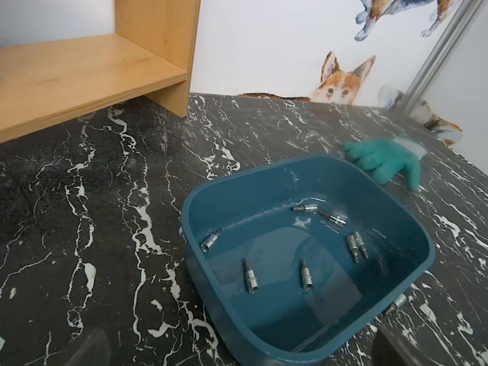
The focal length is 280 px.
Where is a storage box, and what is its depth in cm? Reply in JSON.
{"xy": [284, 359], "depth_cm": 17.6}
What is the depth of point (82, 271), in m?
0.25
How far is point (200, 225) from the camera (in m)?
0.29
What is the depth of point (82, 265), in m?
0.25
